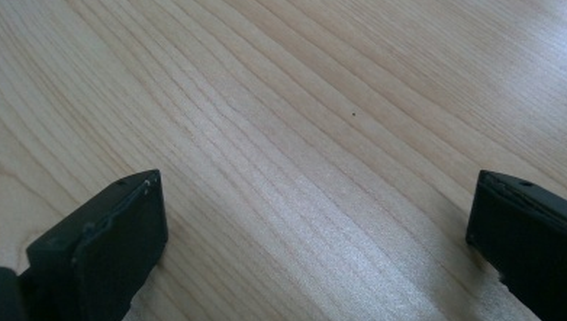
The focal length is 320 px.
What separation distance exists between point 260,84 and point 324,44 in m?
0.034

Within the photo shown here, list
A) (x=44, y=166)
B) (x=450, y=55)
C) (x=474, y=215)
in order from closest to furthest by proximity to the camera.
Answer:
(x=474, y=215)
(x=44, y=166)
(x=450, y=55)

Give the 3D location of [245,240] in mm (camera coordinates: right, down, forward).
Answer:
(-12, 25, 98)

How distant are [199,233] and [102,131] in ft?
0.182

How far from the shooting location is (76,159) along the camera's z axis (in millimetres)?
112

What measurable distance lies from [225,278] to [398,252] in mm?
53

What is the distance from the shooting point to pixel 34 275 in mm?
52

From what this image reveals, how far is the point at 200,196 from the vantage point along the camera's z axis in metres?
0.105

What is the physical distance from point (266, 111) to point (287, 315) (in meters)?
0.070

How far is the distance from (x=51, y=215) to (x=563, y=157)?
0.573 ft

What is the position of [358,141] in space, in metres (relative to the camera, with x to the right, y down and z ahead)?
(0.027, -0.007, 0.113)

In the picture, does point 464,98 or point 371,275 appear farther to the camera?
point 464,98

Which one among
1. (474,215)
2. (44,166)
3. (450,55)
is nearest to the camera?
(474,215)

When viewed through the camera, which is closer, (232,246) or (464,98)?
(232,246)

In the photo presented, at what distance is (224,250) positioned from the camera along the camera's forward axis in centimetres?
9.7

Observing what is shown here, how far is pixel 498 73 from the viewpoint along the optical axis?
0.126 metres

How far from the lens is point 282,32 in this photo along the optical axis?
5.45 inches

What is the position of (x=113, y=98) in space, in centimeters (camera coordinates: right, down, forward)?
(-6.6, -2.4, 12.4)

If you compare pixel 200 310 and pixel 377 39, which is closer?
pixel 200 310

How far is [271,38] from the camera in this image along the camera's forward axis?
137mm

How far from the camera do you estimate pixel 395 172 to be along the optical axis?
0.107m

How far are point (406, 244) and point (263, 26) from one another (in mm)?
107

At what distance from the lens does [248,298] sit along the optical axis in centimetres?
9.0
